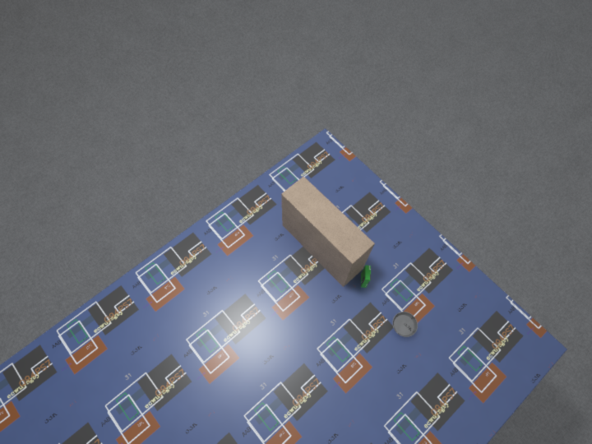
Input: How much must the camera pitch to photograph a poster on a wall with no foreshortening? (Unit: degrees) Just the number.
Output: 65
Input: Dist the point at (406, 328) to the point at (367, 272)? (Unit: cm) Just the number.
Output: 16.4
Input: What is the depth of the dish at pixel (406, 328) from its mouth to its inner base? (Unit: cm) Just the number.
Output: 1.1
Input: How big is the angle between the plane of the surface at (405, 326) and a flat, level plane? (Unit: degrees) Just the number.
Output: 0
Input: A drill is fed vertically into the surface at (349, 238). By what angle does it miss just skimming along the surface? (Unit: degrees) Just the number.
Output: 90
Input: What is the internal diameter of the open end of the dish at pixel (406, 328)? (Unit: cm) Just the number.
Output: 5.7
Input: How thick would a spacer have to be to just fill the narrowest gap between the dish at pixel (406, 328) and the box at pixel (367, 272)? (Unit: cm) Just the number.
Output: 9.4
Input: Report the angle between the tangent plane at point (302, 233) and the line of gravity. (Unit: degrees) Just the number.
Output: 0
